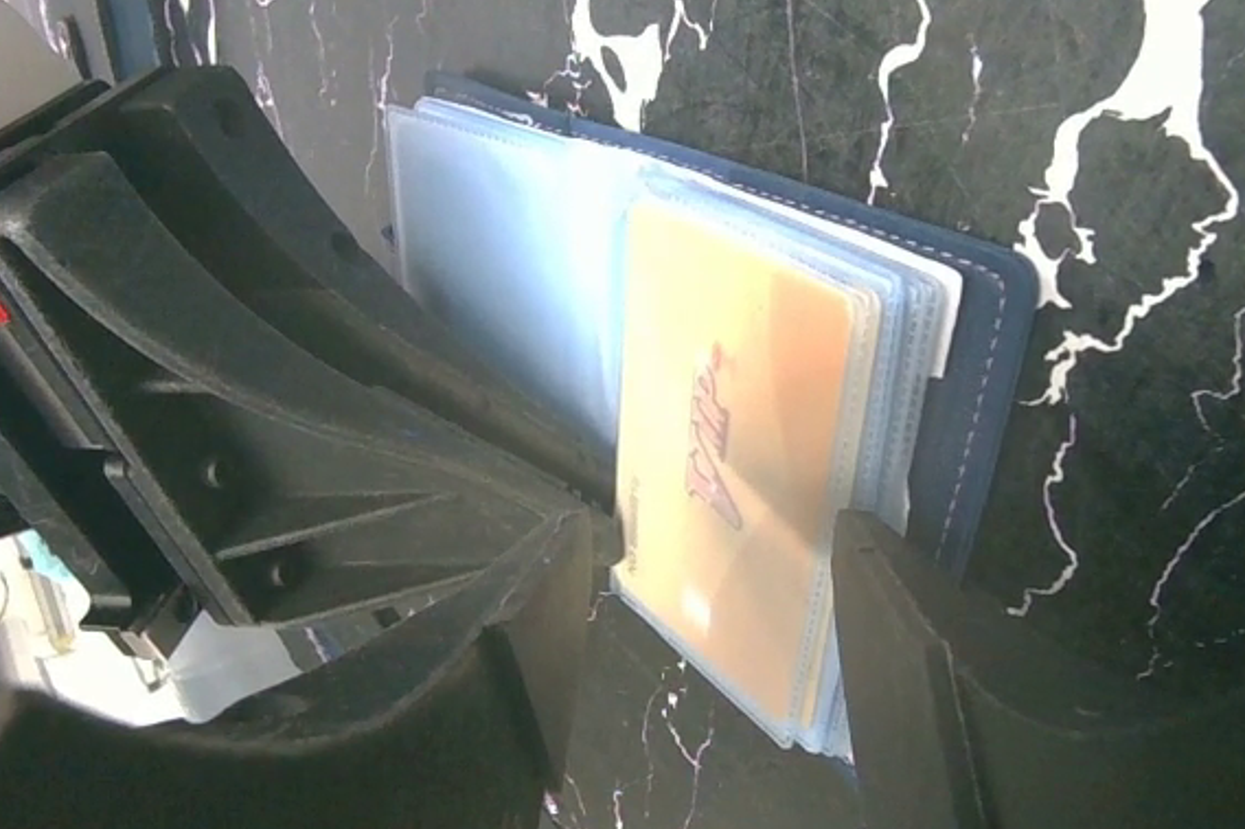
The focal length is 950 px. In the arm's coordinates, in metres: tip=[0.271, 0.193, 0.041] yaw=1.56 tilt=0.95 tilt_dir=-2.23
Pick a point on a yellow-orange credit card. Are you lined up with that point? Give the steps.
Yellow-orange credit card: at (750, 336)
Spot straight below the gripper: (781, 497)
Error right in the picture ≈ -0.007 m
Error up in the picture ≈ 0.027 m
Picture right, in the arm's axes = (cos(yaw), sin(yaw)) = (cos(1.56), sin(1.56)) = (0.011, 1.000)
Picture up, in the arm's axes = (-sin(yaw), cos(yaw)) = (-1.000, 0.011)
Move = error right × picture right + error up × picture up = -0.007 × (0.011, 1.000) + 0.027 × (-1.000, 0.011) = (-0.027, -0.007) m
Goal = tip + move = (0.271, 0.193) + (-0.027, -0.007) = (0.244, 0.186) m
Length of the move = √((-0.027)² + (-0.007)²) = 0.028 m
Lined up (within 0.02 m)? 0.028 ≥ 0.02, so no
